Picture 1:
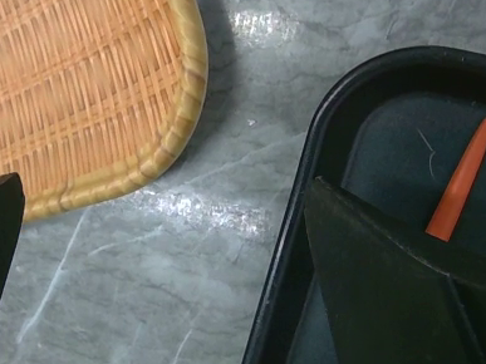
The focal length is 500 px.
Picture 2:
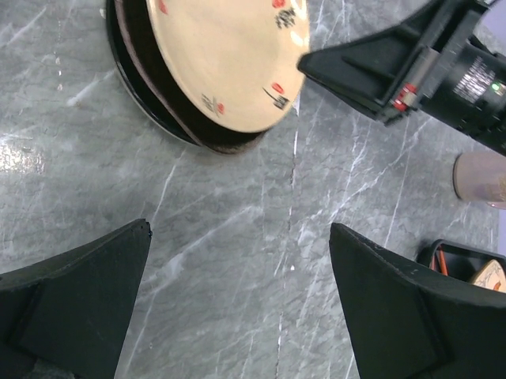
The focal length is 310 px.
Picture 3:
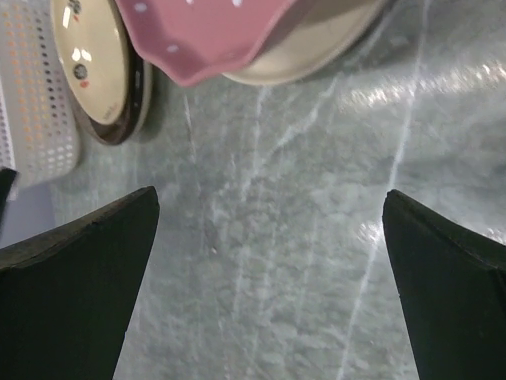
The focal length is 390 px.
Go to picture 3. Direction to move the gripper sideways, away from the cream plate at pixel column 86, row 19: right.
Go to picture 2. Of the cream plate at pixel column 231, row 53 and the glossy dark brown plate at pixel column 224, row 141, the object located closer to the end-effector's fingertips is the glossy dark brown plate.
